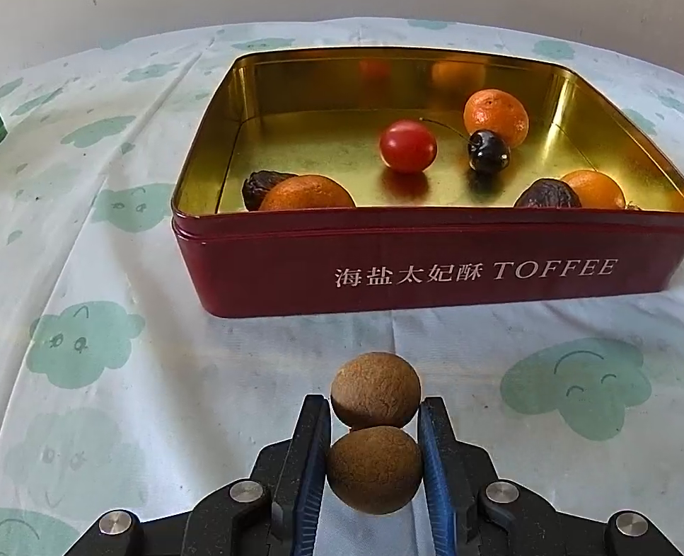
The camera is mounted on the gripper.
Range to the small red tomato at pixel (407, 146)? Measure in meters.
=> Looks like 0.224 m.
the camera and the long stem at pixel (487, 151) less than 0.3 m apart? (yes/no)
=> yes
